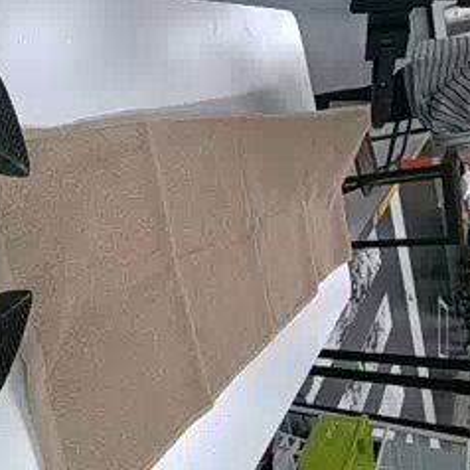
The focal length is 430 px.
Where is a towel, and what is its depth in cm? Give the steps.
Location: (172, 241)
Edges: (163, 117), (173, 439)
Size in pixels = √((173 − 163)² + (439 − 117)²) = 322 px
Actual size ≈ 34.1 cm
Distance from the camera = focal length × actual size / size in pixels = 430 × 34.1 / 322 = 45.5 cm
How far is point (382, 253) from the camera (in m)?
4.406
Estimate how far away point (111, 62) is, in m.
0.418
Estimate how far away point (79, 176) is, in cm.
37.2
